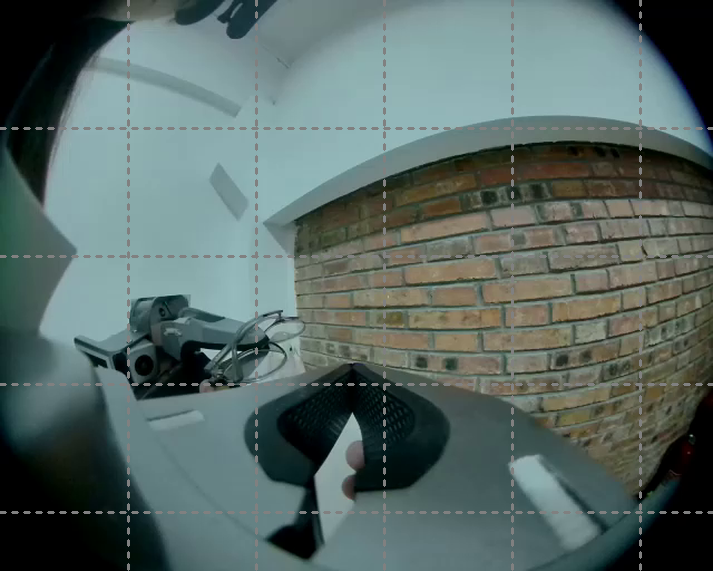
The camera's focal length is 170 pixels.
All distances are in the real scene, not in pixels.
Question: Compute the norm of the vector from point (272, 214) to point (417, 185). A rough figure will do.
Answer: ~53 cm.

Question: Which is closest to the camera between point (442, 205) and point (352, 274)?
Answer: Point (442, 205).

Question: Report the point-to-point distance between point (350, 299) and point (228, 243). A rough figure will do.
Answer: ~55 cm.

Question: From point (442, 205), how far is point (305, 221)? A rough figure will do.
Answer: ~56 cm.

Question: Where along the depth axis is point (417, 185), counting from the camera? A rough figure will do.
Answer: ~45 cm.

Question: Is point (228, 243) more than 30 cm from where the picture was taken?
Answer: Yes.

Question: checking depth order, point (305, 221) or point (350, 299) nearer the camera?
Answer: Point (350, 299).

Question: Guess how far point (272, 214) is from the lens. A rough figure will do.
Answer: ~59 cm.

